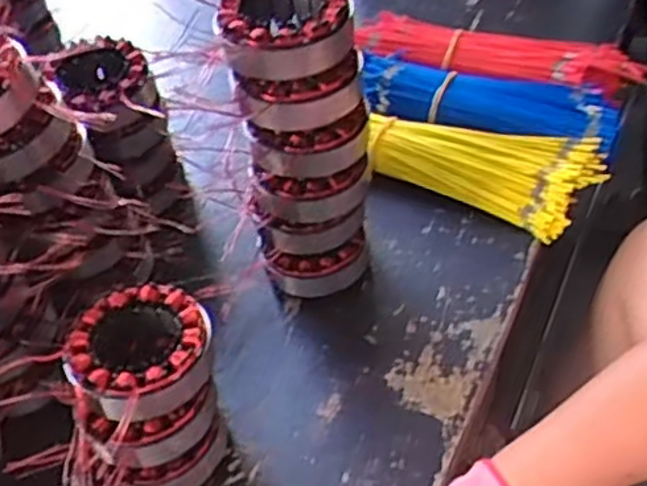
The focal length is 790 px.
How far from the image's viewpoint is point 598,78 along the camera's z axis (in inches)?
28.51

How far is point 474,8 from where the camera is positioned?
2.891 ft

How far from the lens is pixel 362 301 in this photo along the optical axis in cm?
62.3

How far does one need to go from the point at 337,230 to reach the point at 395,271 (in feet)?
0.251

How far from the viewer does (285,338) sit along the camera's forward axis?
60.5cm

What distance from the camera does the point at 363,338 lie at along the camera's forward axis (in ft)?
1.959

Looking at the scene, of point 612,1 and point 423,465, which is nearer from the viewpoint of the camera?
point 423,465

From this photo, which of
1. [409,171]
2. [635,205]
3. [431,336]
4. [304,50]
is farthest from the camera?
[635,205]

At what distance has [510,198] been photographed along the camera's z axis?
2.138ft

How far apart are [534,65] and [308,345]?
0.346 m

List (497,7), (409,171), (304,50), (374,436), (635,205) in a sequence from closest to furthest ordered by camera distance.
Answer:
1. (304,50)
2. (374,436)
3. (409,171)
4. (497,7)
5. (635,205)

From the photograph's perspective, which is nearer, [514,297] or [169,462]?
[169,462]

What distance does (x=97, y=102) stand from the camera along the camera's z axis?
599 mm

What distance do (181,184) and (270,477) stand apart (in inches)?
11.03

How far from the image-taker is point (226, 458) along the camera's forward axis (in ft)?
1.785

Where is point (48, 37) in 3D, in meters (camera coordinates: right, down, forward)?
(-0.309, -0.230, 0.893)

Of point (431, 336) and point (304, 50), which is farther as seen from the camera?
point (431, 336)

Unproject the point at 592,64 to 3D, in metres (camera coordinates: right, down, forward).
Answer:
(0.246, -0.164, 0.728)

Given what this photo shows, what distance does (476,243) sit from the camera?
2.127 ft

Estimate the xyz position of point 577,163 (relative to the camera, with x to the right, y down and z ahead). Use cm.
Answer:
(20.8, -6.5, 65.1)

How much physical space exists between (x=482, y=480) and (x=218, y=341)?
9.16 inches

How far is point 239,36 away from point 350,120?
0.102 m

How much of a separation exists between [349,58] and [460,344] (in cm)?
22.1
